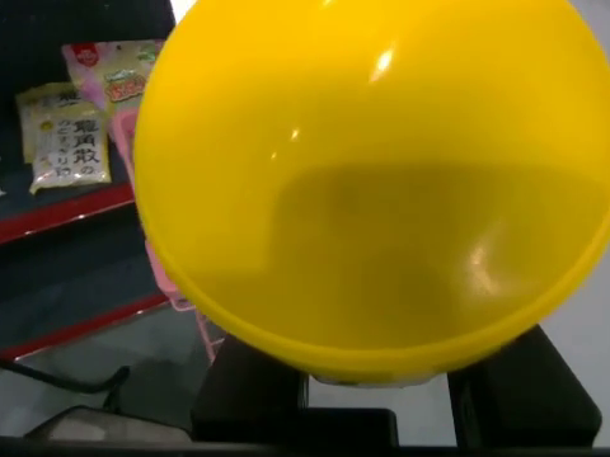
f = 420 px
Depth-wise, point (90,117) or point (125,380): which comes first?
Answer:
Point (90,117)
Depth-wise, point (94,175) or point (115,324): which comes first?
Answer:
Point (94,175)
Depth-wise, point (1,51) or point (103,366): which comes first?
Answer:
Point (1,51)
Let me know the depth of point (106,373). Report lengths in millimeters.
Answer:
~1141 millimetres
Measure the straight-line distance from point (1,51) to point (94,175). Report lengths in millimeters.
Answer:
~299 millimetres
